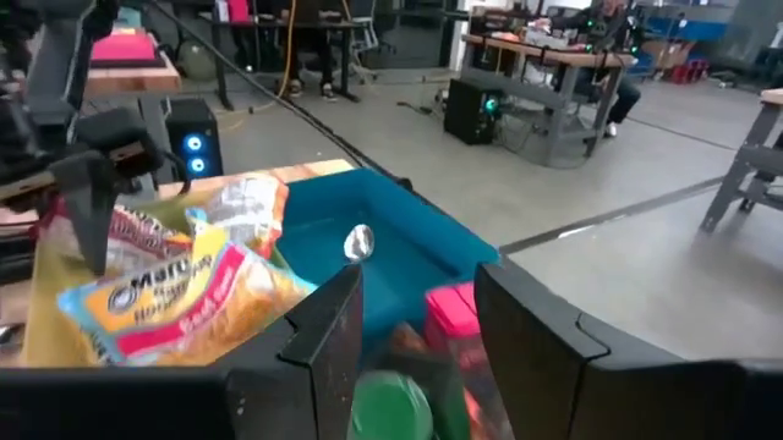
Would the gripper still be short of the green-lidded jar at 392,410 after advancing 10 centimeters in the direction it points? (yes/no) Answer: No.
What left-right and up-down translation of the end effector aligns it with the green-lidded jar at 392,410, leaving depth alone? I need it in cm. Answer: 1.0 centimeters to the left, then 10.0 centimeters down.
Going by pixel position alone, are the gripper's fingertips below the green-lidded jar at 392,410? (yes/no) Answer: No.
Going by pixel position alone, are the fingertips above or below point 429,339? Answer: Above.
